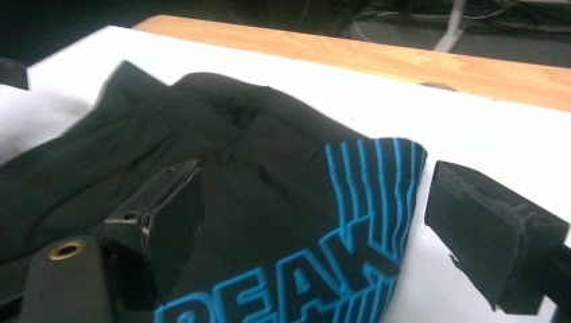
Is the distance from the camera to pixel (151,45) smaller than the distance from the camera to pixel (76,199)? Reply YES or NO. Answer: NO
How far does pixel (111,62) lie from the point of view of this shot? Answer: 41.0 centimeters
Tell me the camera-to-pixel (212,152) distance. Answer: 23.8 centimeters
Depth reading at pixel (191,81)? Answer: 29.1 centimeters
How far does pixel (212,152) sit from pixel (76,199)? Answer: 11.2 centimeters
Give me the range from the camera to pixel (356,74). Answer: 29.2 centimeters
